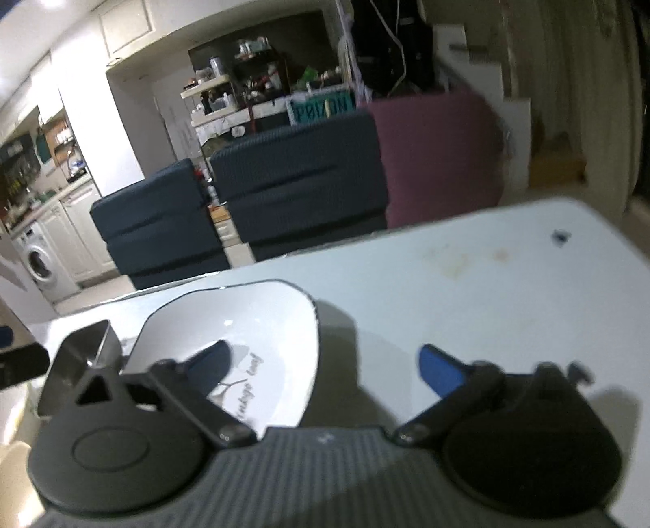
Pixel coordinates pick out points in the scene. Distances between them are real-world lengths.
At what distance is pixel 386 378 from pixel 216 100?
6.276 ft

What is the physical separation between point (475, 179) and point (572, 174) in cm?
121.2

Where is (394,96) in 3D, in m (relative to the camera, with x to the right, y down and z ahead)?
(0.379, -1.000, 1.429)

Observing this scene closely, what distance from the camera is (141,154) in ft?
5.31

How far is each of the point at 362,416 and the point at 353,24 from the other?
68.60 inches

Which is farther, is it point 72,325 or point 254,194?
point 254,194

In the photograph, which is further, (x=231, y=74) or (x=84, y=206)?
(x=84, y=206)

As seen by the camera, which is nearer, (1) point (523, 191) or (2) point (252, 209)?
(2) point (252, 209)

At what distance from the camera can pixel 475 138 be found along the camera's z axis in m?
1.43

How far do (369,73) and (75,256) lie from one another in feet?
8.78

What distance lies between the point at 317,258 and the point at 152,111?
2.23 m

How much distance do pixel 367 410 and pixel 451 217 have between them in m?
1.71

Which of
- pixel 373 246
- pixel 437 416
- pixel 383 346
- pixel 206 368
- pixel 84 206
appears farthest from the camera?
pixel 84 206

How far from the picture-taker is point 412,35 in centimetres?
119.2

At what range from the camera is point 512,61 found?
50.70 inches

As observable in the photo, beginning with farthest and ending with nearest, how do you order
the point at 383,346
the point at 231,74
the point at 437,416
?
the point at 231,74 > the point at 383,346 > the point at 437,416

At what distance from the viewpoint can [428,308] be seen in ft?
0.82

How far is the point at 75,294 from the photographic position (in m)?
2.19

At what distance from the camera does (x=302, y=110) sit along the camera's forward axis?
5.032 feet

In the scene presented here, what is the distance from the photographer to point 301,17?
4.772ft

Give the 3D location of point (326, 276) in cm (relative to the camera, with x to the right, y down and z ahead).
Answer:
(0.1, 0.0, 31.8)

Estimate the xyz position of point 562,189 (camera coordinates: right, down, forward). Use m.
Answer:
(1.877, -0.688, 1.769)

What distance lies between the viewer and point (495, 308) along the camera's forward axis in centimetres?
23.0
